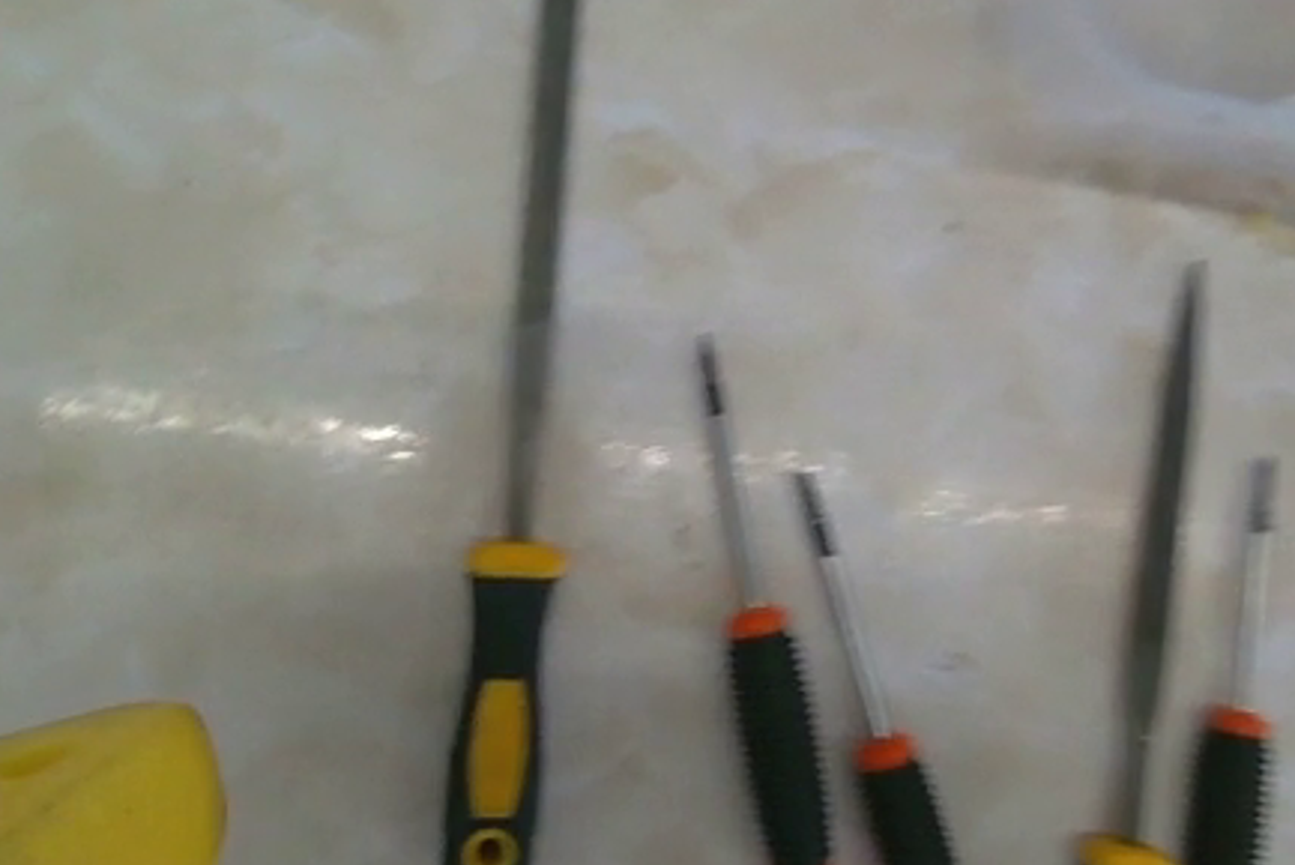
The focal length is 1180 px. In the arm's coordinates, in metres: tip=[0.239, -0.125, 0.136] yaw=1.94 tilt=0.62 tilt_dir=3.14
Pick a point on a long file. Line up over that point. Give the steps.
Long file: pixel (500, 713)
Spot straight below the gripper: (610, 616)
Gap right in the image ≈ -0.019 m
Gap up in the image ≈ -0.015 m
Image right, in the arm's axes = (cos(yaw), sin(yaw)) = (cos(1.94), sin(1.94)) = (-0.361, 0.933)
Image up, in the arm's axes = (-sin(yaw), cos(yaw)) = (-0.933, -0.361)
Move = gap right × image right + gap up × image up = -0.019 × (-0.361, 0.933) + (-0.015) × (-0.933, -0.361) = (0.021, -0.012) m
New position = tip + move = (0.239, -0.125) + (0.021, -0.012) = (0.260, -0.137) m
Length of the move = √(0.021² + (-0.012)²) = 0.024 m
Lined up already (within 0.02 m)? 0.024 ≥ 0.02, so no
